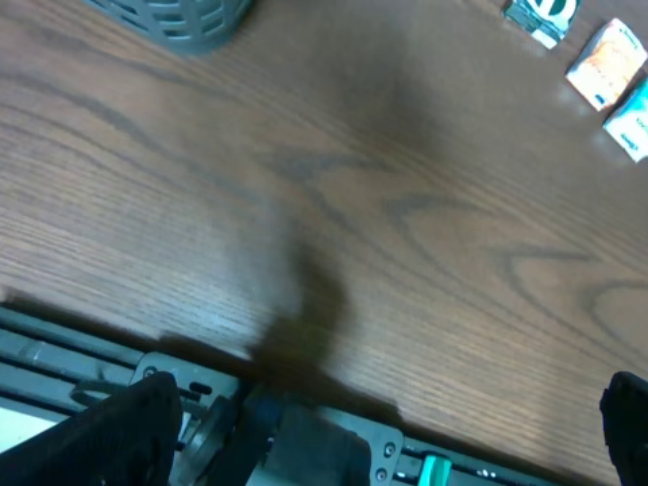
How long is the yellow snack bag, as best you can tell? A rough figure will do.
0.08 m

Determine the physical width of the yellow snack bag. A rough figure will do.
0.05 m

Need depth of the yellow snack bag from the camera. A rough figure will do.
0.42 m

